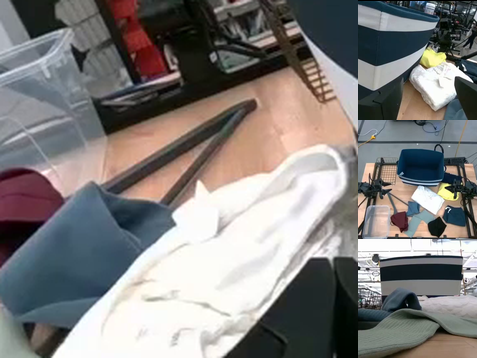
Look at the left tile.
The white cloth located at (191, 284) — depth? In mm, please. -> Around 310 millimeters
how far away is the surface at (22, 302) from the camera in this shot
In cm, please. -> Around 38.1 centimeters
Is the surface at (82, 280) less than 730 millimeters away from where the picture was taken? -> Yes
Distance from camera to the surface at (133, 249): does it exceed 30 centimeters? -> Yes
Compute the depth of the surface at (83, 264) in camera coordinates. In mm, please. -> Around 384 millimeters
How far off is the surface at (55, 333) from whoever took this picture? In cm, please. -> Around 40.6 centimeters
